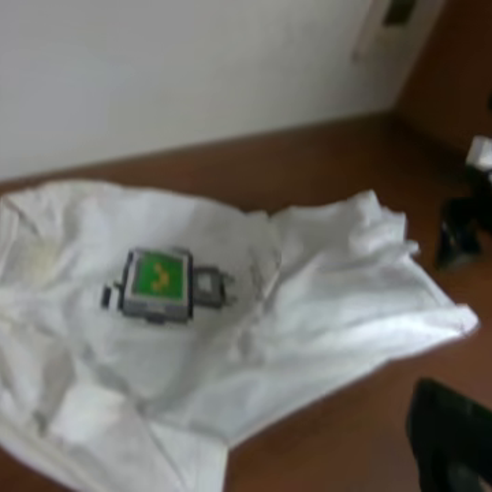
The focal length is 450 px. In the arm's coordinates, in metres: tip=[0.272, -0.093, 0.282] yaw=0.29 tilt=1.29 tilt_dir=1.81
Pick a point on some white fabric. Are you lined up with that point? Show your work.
White fabric: at (119, 398)
Going straight down, the gripper lands: below the image
Error right in the image ≈ -0.022 m
Error up in the image ≈ 0.151 m
Image right, in the arm's axes = (cos(yaw), sin(yaw)) = (cos(0.29), sin(0.29)) = (0.958, 0.286)
Image up, in the arm's axes = (-sin(yaw), cos(yaw)) = (-0.286, 0.958)
Move = error right × image right + error up × image up = -0.022 × (0.958, 0.286) + 0.151 × (-0.286, 0.958) = (-0.064, 0.138) m
Target = tip + move = (0.272, -0.093) + (-0.064, 0.138) = (0.208, 0.045) m
Distance to move = √((-0.064)² + 0.138²) = 0.152 m
Lined up (within 0.02 m)? 0.152 ≥ 0.02, so no
